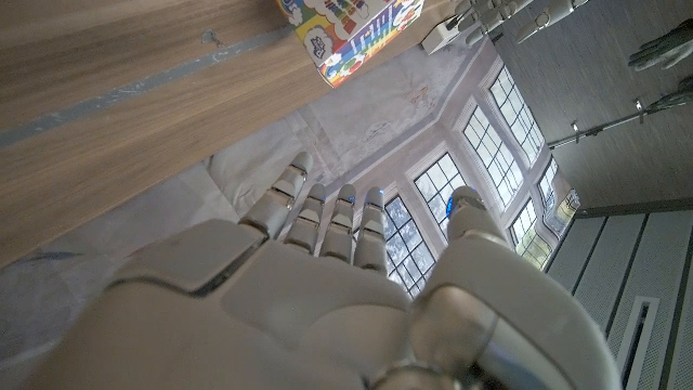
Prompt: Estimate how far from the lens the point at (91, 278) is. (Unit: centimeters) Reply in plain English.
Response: It's 39.0 centimeters away.

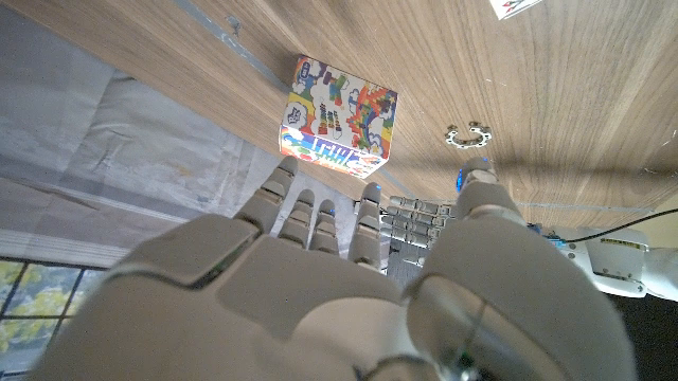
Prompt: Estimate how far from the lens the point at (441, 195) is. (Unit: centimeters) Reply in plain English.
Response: It's 63.8 centimeters away.

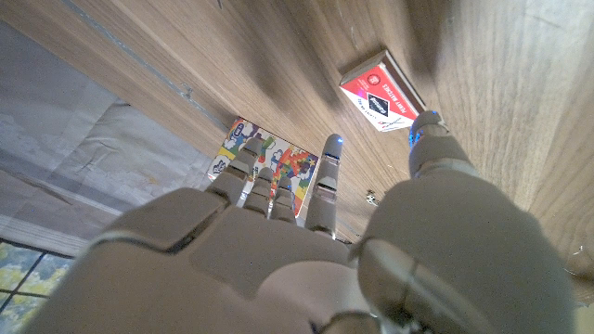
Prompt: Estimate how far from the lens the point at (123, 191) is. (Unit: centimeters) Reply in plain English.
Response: It's 45.3 centimeters away.

